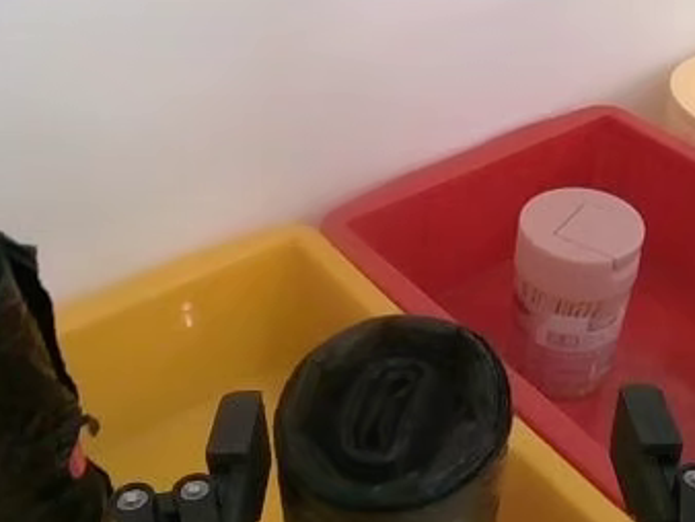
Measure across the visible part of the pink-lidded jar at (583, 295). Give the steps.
Actual size ≈ 4.4 cm
Opposite edges: (517, 282), (626, 304)
Size in pixels = √((626 - 517)² + (304 - 282)²) = 111 px
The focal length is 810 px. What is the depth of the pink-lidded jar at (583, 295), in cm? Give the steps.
Depth = focal length × actual size / size in pixels = 810 × 4.4 / 111 = 32.1 cm
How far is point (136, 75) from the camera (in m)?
0.288
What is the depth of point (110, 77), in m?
0.283
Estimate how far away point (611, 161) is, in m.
0.415
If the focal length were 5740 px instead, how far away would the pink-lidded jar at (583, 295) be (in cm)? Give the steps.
Depth = focal length × actual size / size in pixels = 5740 × 4.4 / 111 = 227.5 cm
